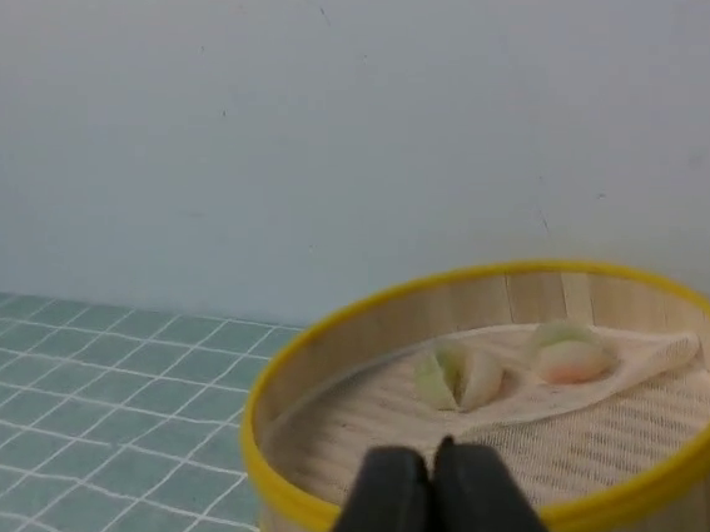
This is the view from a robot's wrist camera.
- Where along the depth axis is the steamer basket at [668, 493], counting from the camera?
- 0.493m, roughly.
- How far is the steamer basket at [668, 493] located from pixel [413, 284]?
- It's about 0.241m.
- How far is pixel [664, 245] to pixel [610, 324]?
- The distance is about 0.056m.
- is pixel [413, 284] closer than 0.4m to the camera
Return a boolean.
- false
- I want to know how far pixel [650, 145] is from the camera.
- Roughly 0.633m.
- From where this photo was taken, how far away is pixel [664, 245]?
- Its depth is about 0.663m.
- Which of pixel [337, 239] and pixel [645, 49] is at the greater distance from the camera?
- pixel [337, 239]
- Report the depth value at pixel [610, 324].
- About 0.674m.
